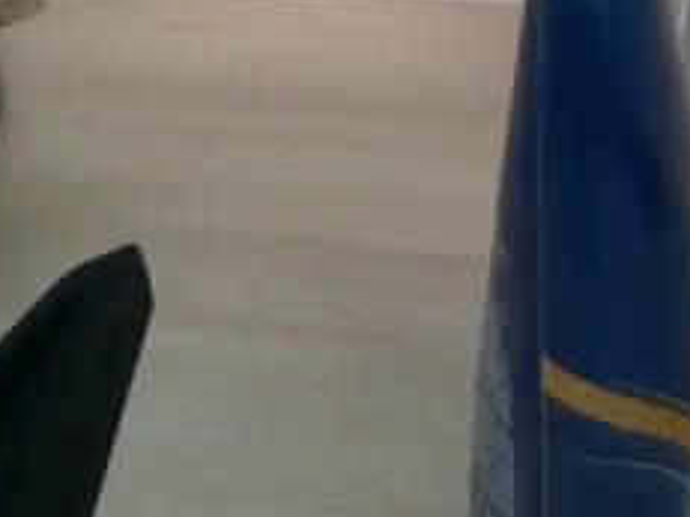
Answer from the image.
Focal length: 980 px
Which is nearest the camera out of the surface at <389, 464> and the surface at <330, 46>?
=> The surface at <389, 464>
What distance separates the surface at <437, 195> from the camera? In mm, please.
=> Approximately 371 millimeters
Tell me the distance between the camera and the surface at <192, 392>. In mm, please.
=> Approximately 303 millimeters
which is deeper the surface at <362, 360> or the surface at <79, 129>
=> The surface at <79, 129>
